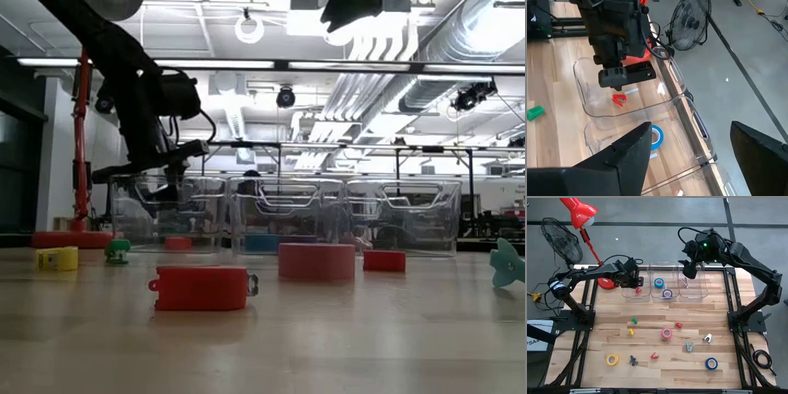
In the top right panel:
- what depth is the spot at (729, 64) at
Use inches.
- 77.6in
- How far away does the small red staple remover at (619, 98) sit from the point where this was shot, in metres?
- 0.527m
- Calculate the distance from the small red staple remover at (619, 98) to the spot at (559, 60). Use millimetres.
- 221mm
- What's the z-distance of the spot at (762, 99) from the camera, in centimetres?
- 178.7cm
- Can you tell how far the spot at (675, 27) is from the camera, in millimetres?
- 1592mm
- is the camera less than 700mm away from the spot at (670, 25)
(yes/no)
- no
